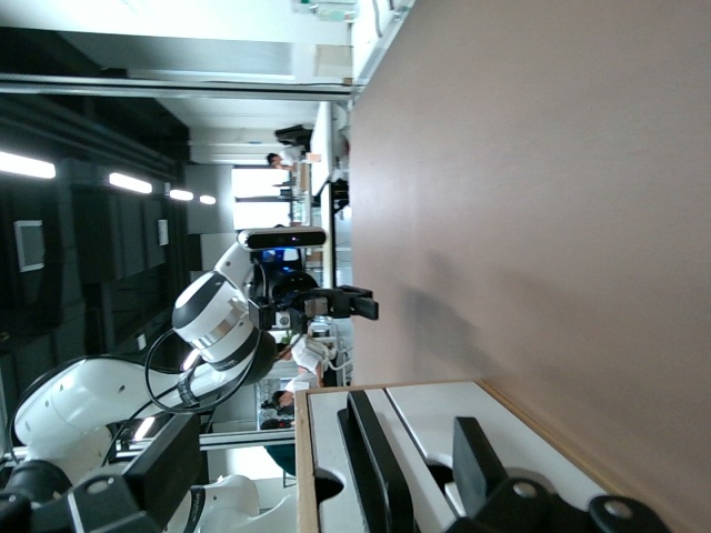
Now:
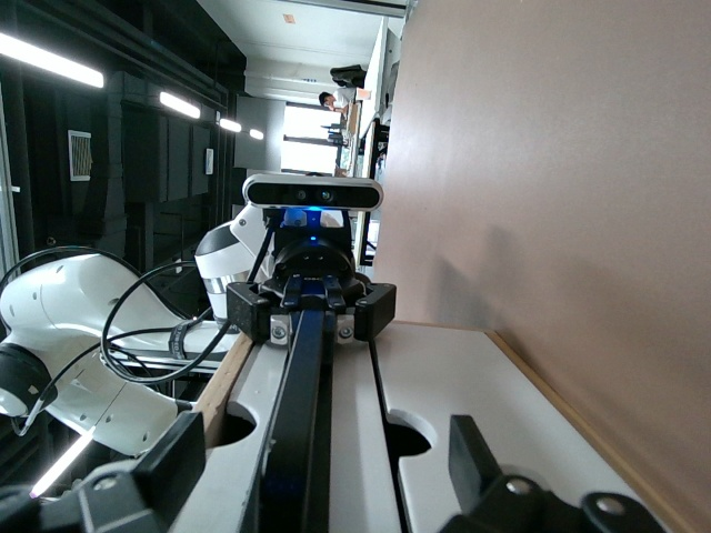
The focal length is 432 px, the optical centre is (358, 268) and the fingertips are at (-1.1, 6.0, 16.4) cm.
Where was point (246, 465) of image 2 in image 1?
[352, 509]
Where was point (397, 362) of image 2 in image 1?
[412, 410]
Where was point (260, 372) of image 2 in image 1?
[325, 442]
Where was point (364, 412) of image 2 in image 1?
[412, 460]
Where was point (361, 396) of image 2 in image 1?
[405, 449]
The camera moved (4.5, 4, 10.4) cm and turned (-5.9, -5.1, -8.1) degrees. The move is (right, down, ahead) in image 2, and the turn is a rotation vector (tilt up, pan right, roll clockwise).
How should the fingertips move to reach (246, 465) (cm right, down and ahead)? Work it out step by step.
Match in image 1: (352, 509)
Lens distortion: small
Corrected for the turn = (352, 509) rotated by (5.9, 5.1, 8.1) degrees = (361, 453)
Shift in x = 361 - 246 = 115 px
Pixels from centre = 361 - 358 = 3 px
Depth = (focal length × move right - pixels from centre × move ahead) / shift = (432 × 4.5 - 3 × 10.4) / 115 = (1944 - 31.2) / 115 = 1912.8 / 115 = 16.6 cm
Right of the camera ≈ -4.4 cm
Down from the camera ≈ 7.7 cm
From the fingertips = (right, down, depth) - fingertips = (-4.4, 7.7, 16.6) - (-1.1, 6.0, 16.4) = (-3.3, 1.7, 0.2) cm
Between the fingers? maybe
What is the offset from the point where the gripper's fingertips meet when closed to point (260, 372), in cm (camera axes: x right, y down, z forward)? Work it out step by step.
Match in image 1: (325, 442)
Lens distortion: small
Corrected for the turn = (325, 442) rotated by (5.9, 5.1, 8.1) degrees = (344, 388)
Shift in x = 344 - 260 = 84 px
Pixels from centre = 344 - 358 = -14 px
Depth = (focal length × move right - pixels from centre × move ahead) / shift = (432 × 4.5 - (-14) × 10.4) / 84 = (1944 - (-145.6)) / 84 = 2089.6 / 84 = 24.9 cm
Right of the camera = (x - centre x) × depth / focal length = (260 - 358) × 24.9 / 432 = -5.6 cm
Down from the camera = (y - centre y) × depth / focal length = (372 - 268) × 24.9 / 432 = 6.0 cm
From the fingertips = (right, down, depth) - fingertips = (-5.6, 6.0, 24.9) - (-1.1, 6.0, 16.4) = (-4.5, 0.0, 8.5) cm
Between the fingers? no
